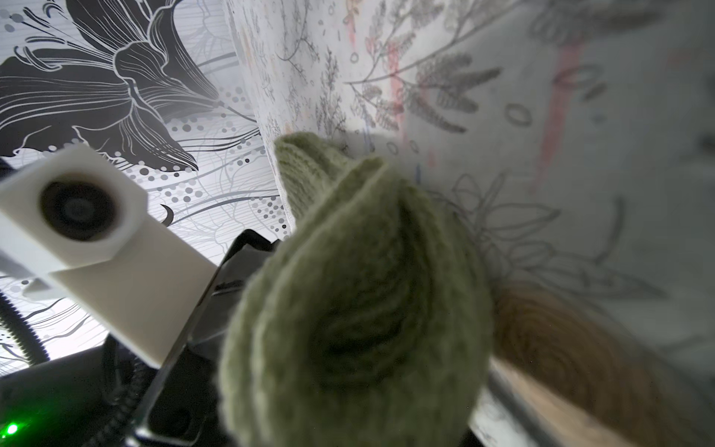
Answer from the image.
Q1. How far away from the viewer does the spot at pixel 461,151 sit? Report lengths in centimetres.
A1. About 6.4 centimetres from the camera.

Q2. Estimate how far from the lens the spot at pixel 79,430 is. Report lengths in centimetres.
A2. 12.0 centimetres from the camera.

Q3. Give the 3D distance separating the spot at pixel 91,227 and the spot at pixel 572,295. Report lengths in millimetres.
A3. approx 153 millimetres

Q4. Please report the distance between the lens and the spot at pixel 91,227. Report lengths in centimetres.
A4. About 9.7 centimetres from the camera.

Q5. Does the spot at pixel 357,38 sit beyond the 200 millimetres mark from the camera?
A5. no

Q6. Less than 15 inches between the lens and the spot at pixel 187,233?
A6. no

